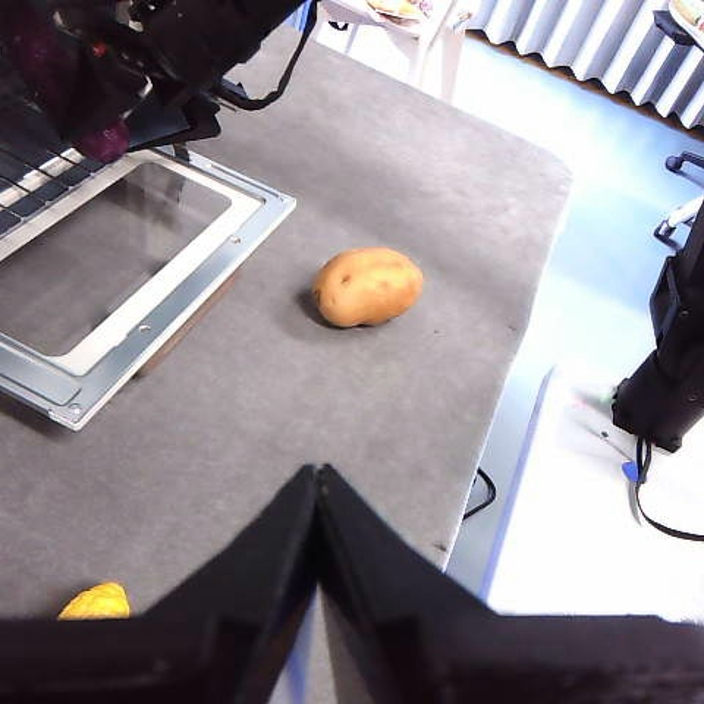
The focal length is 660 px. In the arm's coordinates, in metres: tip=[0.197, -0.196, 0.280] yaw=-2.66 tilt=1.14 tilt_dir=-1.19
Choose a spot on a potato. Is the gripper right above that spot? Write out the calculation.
Potato: at (368, 285)
Where the gripper would land: below the picture
Error right in the picture ≈ 0.086 m
Error up in the picture ≈ 0.337 m
Picture right, in the arm's axes = (cos(yaw), sin(yaw)) = (cos(-2.66), sin(-2.66)) = (-0.886, -0.463)
Picture up, in the arm's axes = (-sin(yaw), cos(yaw)) = (0.463, -0.886)
Move = error right * picture right + error up * picture up = 0.086 * (-0.886, -0.463) + 0.337 * (0.463, -0.886) = (0.080, -0.338) m
Goal = tip + move = (0.197, -0.196) + (0.080, -0.338) = (0.277, -0.534) m
Length of the move = sqrt(0.080^2 + (-0.338)^2) = 0.347 m
Lined up (within 0.02 m)? 0.347 >= 0.02, so no
